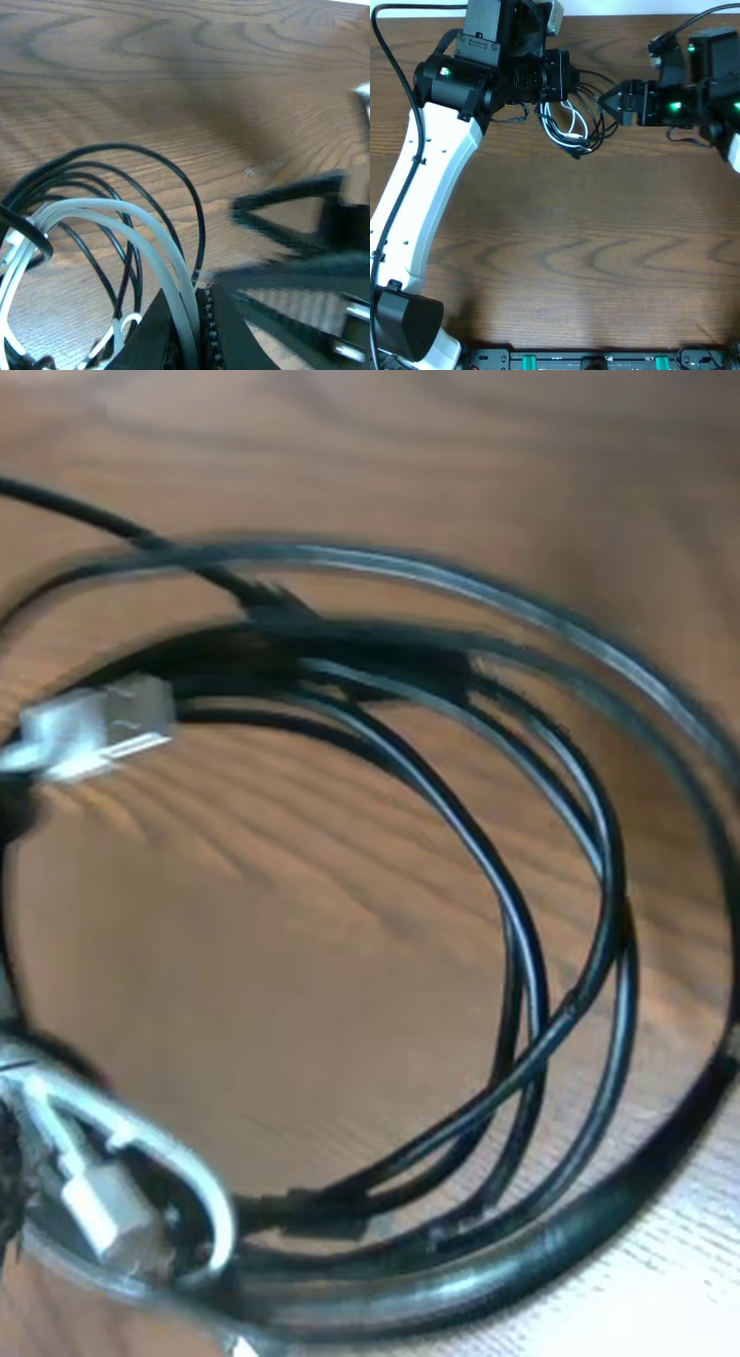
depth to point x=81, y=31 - 41 centimeters
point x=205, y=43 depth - 50 centimeters
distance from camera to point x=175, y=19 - 48 centimeters
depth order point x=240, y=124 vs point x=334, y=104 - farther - point x=334, y=104
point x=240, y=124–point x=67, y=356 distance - 37 centimeters
